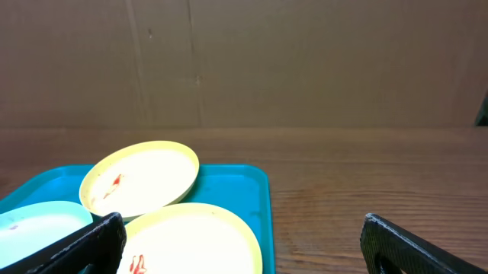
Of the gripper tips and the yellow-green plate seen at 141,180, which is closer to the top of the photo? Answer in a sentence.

The yellow-green plate seen at 141,180 is nearer the top of the photo than the gripper tips.

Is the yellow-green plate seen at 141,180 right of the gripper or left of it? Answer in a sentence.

To grasp the yellow-green plate seen at 141,180, the jaws have to slide left.

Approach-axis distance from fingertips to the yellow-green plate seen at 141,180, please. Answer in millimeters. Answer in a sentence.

The yellow-green plate seen at 141,180 lies ahead of the gripper tips, along the gripper axis, by 281 millimeters.

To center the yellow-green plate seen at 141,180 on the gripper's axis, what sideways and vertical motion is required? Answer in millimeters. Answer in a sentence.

Aligning the claw with the yellow-green plate seen at 141,180 in the gripper's frame takes 174 millimeters left and 173 millimeters down.

